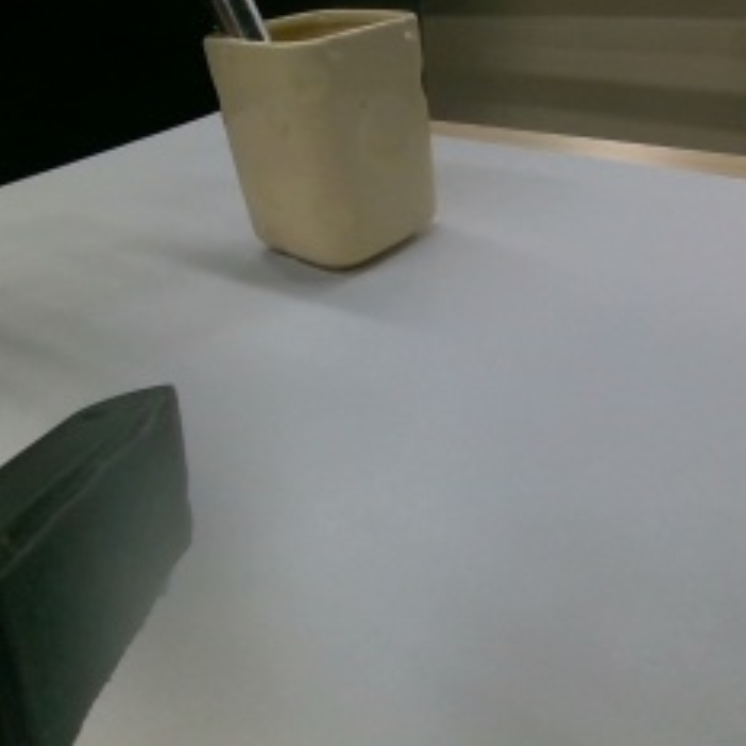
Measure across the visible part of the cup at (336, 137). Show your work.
Actual size ≈ 9.5 cm
Endpoints: (236, 162), (425, 115)
Size in pixels = √((425 - 236)² + (162 - 115)²) = 195 px
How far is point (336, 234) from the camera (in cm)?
33.2
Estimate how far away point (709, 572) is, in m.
0.180
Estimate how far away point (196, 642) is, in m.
0.177
